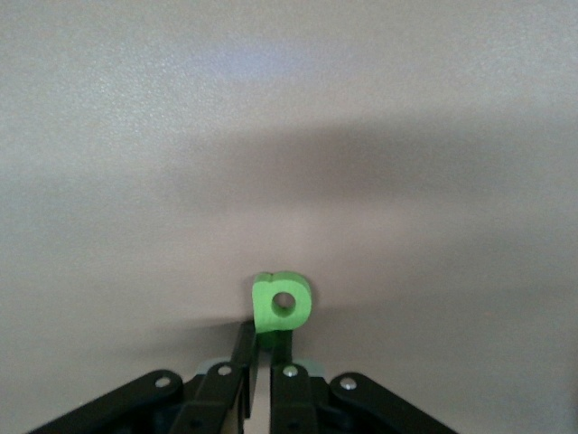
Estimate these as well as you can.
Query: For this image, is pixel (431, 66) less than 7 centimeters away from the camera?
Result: No.
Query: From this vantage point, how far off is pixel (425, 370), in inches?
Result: 6.4
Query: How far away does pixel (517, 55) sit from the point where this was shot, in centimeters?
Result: 12.8
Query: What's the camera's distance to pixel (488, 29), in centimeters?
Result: 12.6
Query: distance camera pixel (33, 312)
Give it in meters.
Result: 0.159
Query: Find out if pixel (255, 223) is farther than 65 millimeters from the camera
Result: Yes.
